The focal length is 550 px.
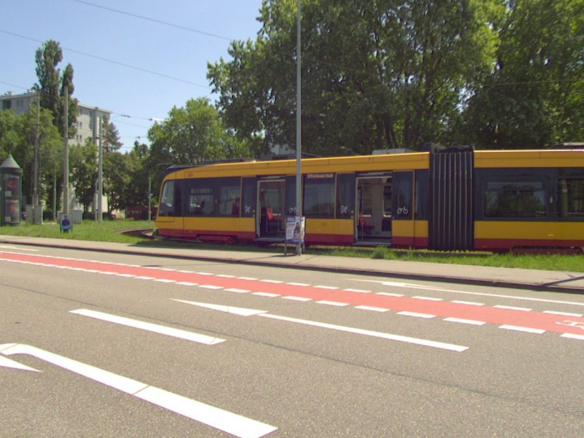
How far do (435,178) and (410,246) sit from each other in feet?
7.41

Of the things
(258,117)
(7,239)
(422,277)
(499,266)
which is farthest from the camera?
(258,117)

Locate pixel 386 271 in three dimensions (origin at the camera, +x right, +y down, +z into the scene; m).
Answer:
(2.34, 1.26, 14.01)

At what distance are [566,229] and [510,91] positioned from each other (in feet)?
50.9

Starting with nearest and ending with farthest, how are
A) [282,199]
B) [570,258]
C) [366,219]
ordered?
[570,258] < [366,219] < [282,199]

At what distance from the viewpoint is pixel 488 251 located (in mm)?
17136

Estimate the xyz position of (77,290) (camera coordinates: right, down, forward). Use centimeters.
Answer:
(-393, 127, 985)

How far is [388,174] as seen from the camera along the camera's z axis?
60.3 ft

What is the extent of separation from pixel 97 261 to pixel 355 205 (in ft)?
28.3

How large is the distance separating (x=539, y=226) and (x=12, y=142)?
7442 cm

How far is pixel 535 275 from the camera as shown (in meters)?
13.0

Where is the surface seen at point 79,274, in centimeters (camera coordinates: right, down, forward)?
(-495, 126, 1255)

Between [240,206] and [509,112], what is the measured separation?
1549cm

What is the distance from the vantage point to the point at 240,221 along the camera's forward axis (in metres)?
21.3

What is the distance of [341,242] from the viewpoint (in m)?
19.1

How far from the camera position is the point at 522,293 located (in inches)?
431

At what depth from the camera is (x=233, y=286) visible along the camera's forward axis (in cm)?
1077

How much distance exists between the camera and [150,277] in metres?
12.4

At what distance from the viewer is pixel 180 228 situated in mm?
23066

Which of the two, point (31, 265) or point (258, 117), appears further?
point (258, 117)

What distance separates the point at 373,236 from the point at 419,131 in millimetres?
19083

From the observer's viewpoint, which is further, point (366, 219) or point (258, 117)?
point (258, 117)

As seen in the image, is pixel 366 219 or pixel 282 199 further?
pixel 282 199
